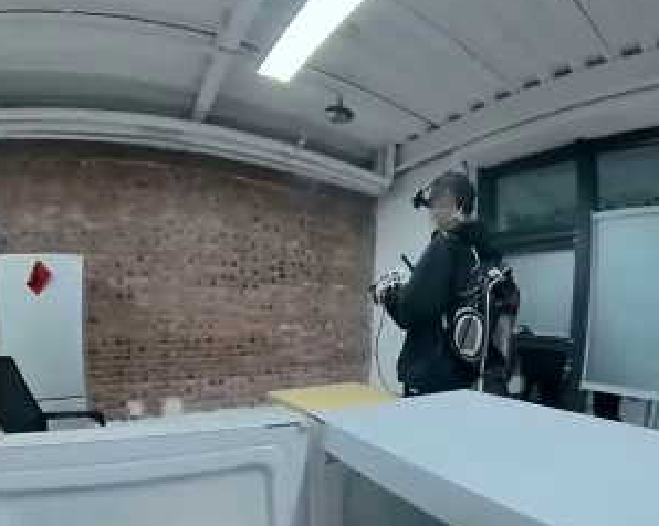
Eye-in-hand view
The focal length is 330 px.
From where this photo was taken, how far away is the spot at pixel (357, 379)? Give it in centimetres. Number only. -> 332.4
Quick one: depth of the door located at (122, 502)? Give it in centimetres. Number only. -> 21.4
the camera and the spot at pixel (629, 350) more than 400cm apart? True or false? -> False
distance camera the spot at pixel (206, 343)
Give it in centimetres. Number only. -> 268.0
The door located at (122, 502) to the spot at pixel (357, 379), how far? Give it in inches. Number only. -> 129.9
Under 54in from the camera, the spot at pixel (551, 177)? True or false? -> False
